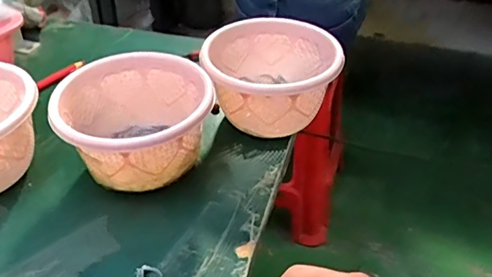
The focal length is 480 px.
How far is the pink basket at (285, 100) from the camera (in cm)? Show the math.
Edge pixels: (199, 62), (345, 62)
Real span ≈ 16.2 cm
Span in pixels = 345 − 199 = 146 px
Distance from the camera = focal length × real span ÷ span in pixels = 480 × 16.2 ÷ 146 = 53.3 cm
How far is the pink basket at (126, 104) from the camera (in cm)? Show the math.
Edge pixels: (48, 103), (215, 103)
Real span ≈ 16.6 cm
Span in pixels = 215 − 48 = 167 px
Distance from the camera = focal length × real span ÷ span in pixels = 480 × 16.6 ÷ 167 = 47.7 cm
